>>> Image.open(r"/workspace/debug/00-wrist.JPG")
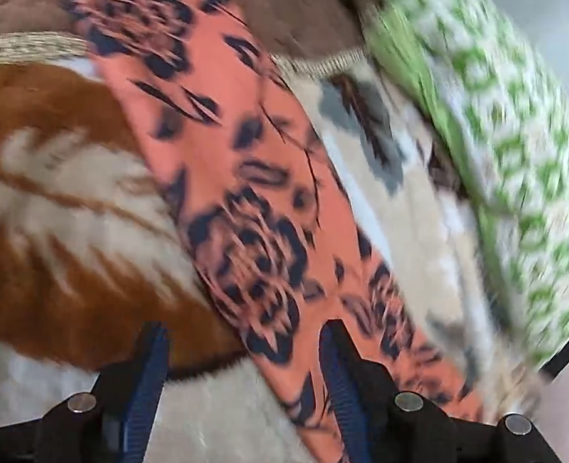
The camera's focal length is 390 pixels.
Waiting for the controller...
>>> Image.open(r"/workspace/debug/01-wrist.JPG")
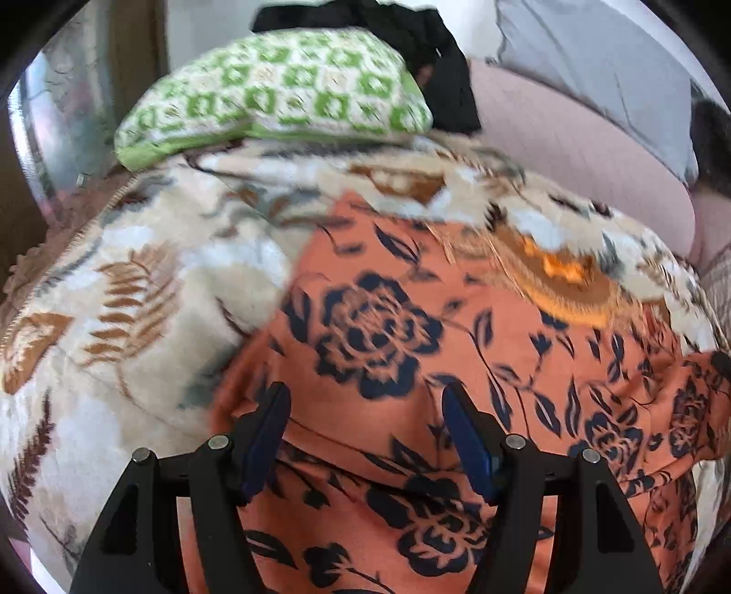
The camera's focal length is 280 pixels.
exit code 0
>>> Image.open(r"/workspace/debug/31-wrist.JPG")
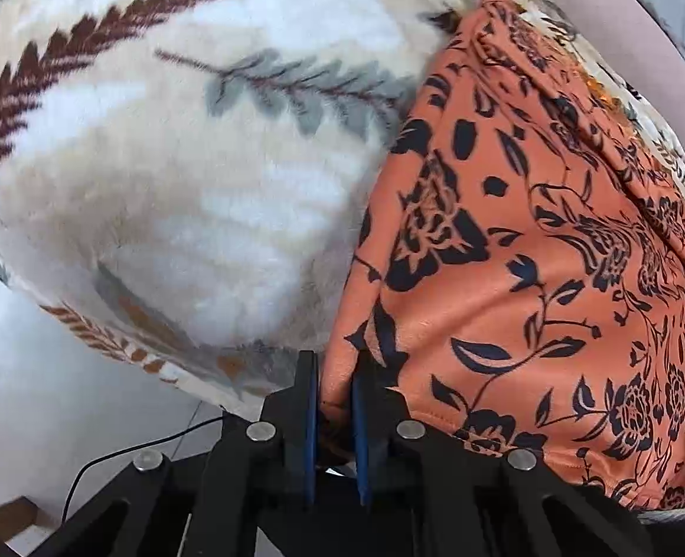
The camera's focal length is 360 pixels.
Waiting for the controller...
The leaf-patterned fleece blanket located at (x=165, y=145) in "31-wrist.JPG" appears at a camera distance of 5.6 inches.
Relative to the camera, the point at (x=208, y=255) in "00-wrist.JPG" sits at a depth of 5.9 inches.
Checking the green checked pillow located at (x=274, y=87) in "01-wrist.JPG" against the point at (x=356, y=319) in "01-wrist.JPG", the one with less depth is the point at (x=356, y=319) in "01-wrist.JPG".
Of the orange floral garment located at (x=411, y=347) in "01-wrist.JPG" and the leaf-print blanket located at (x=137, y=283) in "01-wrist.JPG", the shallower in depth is the orange floral garment.
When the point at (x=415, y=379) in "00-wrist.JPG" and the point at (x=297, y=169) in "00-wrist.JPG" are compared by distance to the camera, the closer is the point at (x=297, y=169) in "00-wrist.JPG".
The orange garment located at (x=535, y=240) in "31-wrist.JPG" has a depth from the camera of 7.0 inches.
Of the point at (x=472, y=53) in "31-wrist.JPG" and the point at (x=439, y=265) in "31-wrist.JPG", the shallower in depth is the point at (x=439, y=265) in "31-wrist.JPG".
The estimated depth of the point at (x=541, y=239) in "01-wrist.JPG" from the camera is 10.5 inches.
